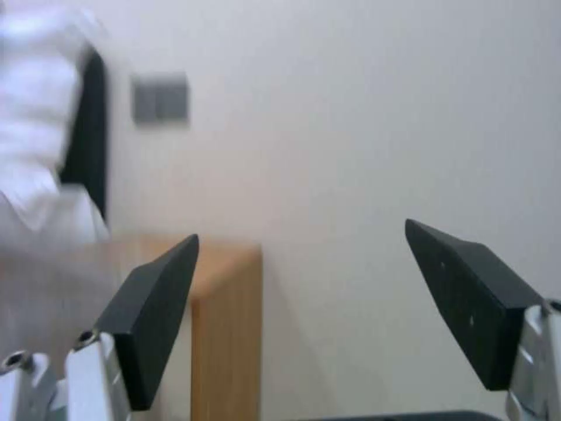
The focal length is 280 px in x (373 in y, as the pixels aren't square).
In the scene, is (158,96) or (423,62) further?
(158,96)

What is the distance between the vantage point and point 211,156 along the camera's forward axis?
77.6 centimetres

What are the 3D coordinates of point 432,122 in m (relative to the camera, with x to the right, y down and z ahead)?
(0.348, -0.155, 0.647)

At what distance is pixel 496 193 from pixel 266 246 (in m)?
0.54

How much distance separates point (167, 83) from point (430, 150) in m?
0.69

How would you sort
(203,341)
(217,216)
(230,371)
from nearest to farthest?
1. (203,341)
2. (230,371)
3. (217,216)

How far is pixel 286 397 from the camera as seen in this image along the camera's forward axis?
0.77 metres

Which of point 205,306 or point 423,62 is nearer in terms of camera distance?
point 205,306

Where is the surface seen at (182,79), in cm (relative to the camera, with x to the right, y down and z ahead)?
(-26.8, -27.4, 78.1)

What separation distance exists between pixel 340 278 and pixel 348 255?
0.158ft

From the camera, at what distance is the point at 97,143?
0.82 metres

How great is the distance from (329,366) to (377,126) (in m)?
0.47

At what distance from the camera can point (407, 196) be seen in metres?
0.67

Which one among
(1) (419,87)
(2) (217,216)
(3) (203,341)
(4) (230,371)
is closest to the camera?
(3) (203,341)

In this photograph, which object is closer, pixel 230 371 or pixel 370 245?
pixel 230 371

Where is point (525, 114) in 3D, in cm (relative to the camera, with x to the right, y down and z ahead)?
(52.6, -15.8, 60.5)

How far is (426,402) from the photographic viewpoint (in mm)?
685

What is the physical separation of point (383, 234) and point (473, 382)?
0.33 metres

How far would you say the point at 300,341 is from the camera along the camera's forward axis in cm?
75.0

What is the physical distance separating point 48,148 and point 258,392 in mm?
705

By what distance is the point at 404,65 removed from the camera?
2.145 ft

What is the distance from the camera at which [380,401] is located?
711 mm

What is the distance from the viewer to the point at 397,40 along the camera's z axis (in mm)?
653
